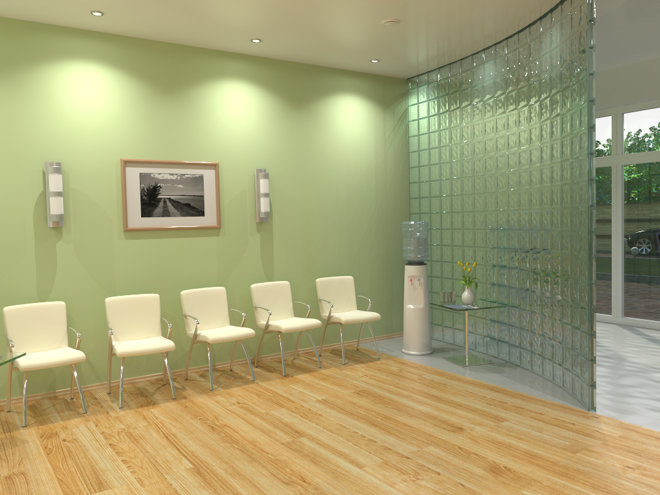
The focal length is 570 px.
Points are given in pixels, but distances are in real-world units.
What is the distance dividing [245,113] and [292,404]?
10.3ft

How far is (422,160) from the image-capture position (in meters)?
7.26

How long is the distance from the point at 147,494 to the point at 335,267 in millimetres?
3967

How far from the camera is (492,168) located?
20.2 ft

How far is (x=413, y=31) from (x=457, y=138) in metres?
1.55

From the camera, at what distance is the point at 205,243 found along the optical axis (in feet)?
19.6

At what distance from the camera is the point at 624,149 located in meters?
7.79

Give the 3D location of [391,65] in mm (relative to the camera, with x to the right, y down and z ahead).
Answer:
(727, -2150, 6750)

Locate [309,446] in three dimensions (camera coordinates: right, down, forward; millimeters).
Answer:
(-138, 1360, 3896)

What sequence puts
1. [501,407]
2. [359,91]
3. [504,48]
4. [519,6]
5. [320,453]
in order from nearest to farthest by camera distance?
[320,453]
[501,407]
[519,6]
[504,48]
[359,91]

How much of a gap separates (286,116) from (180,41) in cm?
139

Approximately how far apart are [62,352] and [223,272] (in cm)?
185

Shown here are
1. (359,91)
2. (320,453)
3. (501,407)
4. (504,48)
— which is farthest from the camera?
(359,91)

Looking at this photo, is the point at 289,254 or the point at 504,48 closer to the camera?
the point at 504,48

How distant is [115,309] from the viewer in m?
5.27

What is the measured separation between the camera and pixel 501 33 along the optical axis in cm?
568

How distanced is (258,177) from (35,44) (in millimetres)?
2390

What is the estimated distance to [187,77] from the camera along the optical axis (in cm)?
582

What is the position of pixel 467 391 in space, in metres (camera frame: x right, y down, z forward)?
(1.22, 1.27, 5.05)

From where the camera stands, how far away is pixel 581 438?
3.93m

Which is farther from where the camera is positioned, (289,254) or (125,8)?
(289,254)

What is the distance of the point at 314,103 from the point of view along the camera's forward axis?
6.66 m
